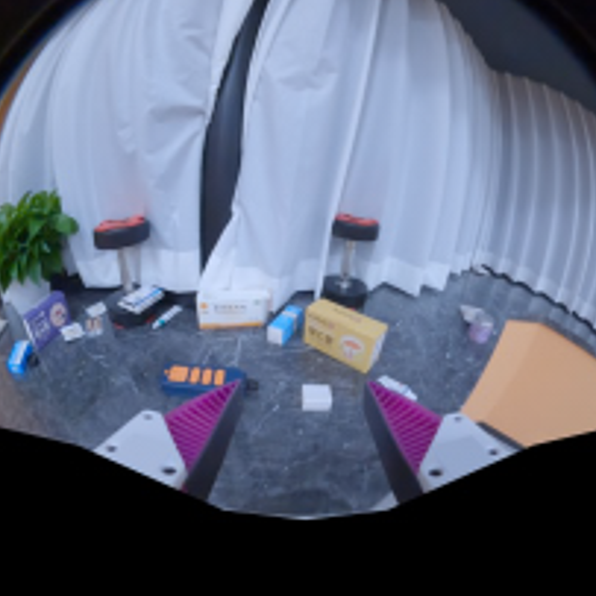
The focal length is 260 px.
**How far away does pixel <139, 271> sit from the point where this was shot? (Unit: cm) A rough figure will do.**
65 cm.

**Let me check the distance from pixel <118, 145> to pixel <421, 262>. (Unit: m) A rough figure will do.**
Around 1.03 m, point to point.

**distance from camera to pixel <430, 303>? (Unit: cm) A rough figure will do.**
89 cm from the camera.

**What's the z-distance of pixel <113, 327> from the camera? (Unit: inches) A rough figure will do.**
It's 22 in away.

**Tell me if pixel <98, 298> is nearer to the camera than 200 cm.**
yep

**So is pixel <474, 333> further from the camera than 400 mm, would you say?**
yep

